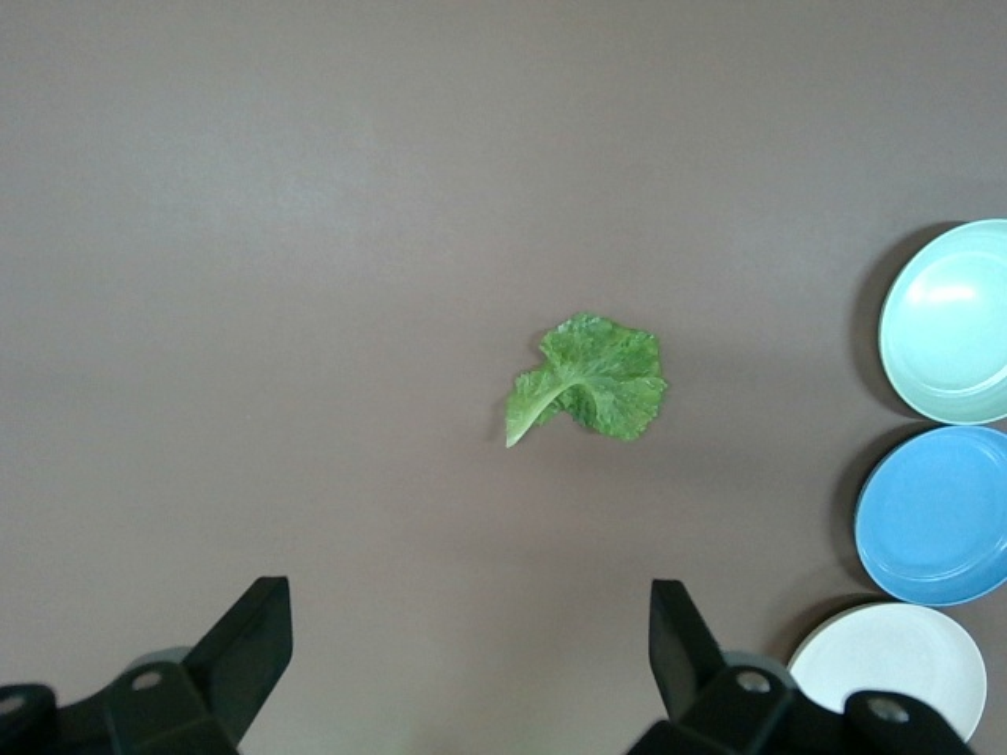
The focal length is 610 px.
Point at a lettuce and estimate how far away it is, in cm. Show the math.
Pixel: (600, 373)
Edges: (515, 382), (662, 373)
Span in the image = √((662 - 515)² + (382 - 373)²) = 147 px
Actual span ≈ 14.3 cm
Depth = focal length × actual span / span in the image = 610 × 14.3 / 147 = 59.3 cm
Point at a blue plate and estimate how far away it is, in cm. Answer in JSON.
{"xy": [932, 510], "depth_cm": 63.9}
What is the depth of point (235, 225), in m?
0.566
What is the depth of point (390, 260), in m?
0.578
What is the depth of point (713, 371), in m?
0.610
